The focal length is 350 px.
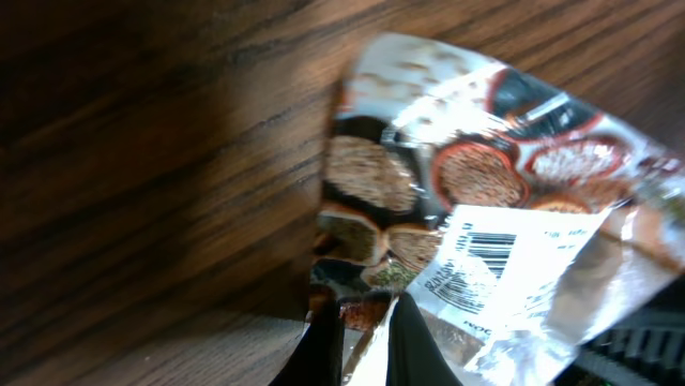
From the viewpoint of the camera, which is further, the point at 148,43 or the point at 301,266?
the point at 301,266

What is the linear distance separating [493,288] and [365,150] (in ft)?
0.19

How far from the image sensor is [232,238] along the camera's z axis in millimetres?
65

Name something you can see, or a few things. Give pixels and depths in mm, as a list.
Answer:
- white barcode label (476, 263): 89 mm

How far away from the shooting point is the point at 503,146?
0.257ft

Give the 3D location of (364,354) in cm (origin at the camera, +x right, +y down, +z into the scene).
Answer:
(0.5, 4.0, 8.7)

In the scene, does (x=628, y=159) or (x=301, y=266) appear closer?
(x=301, y=266)

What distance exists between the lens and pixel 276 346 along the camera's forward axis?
0.09 m

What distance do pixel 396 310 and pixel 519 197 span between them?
41 millimetres

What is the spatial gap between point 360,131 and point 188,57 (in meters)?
0.03

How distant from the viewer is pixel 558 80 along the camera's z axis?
89 millimetres

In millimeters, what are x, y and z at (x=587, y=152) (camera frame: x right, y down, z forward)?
(64, -11, 90)

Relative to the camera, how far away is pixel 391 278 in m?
0.08

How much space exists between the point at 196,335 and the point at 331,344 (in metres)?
0.03

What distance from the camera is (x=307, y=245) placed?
0.07 meters

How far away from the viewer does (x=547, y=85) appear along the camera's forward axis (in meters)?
0.08

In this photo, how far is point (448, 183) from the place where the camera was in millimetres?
77

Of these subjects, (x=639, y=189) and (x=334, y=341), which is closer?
(x=334, y=341)
